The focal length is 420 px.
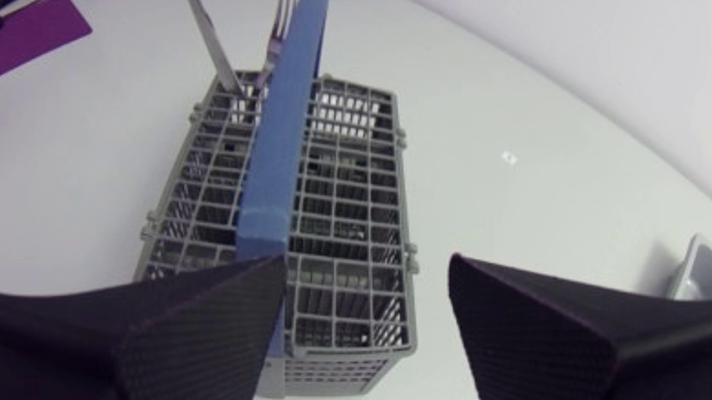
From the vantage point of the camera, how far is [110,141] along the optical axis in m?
0.403

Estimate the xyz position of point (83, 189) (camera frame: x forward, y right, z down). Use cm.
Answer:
(35.8, -27.8, -0.4)

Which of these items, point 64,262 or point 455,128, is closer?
point 64,262

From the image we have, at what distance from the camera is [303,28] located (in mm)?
193

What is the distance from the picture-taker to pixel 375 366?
227 millimetres

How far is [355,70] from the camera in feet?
1.838

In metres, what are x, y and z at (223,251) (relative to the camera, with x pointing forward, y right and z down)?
(0.224, -0.074, 0.030)

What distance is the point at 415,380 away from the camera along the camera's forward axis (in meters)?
0.303

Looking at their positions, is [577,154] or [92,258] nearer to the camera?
[92,258]

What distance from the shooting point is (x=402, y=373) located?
1.003 feet

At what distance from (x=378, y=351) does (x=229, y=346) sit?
0.462 ft

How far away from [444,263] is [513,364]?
0.306m

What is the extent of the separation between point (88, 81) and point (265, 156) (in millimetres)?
479

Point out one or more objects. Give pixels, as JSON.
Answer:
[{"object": "fork", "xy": [283, 26]}]

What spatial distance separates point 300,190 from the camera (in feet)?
0.832

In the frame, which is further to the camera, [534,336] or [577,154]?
[577,154]

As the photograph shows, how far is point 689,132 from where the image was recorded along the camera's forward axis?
52.4 cm

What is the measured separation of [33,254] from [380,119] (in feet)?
1.117
